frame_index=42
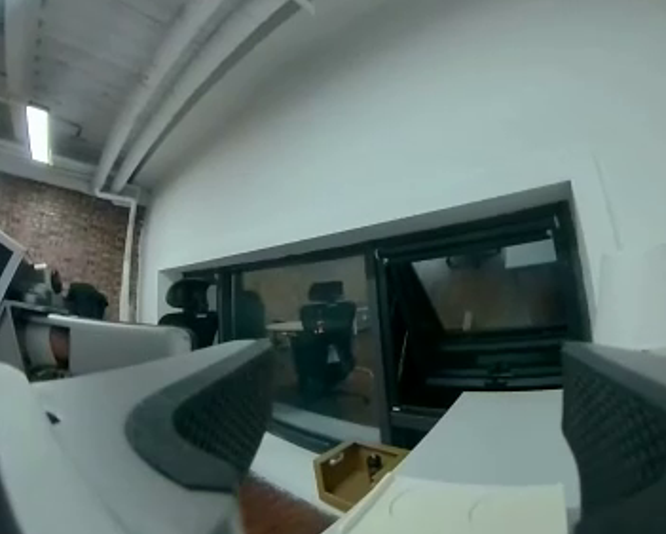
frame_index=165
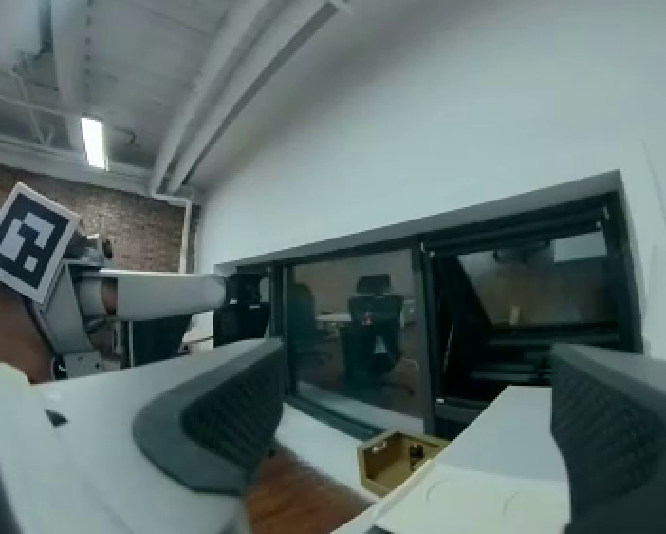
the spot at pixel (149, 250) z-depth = 3.61 m
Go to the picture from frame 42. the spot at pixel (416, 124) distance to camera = 0.96 m
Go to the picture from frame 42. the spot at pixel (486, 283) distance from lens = 1.25 m
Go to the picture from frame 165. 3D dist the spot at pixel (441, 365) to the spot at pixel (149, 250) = 3.74 m
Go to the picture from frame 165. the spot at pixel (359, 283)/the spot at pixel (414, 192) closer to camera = the spot at pixel (414, 192)
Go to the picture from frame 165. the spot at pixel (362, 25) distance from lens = 1.27 m
